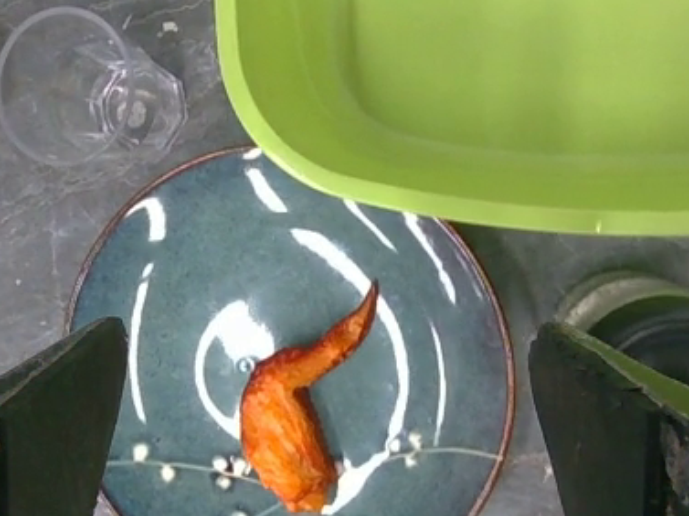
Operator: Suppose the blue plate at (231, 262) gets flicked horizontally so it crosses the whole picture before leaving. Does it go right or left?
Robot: Right.
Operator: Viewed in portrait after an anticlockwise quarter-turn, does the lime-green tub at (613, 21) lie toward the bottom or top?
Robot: Top.
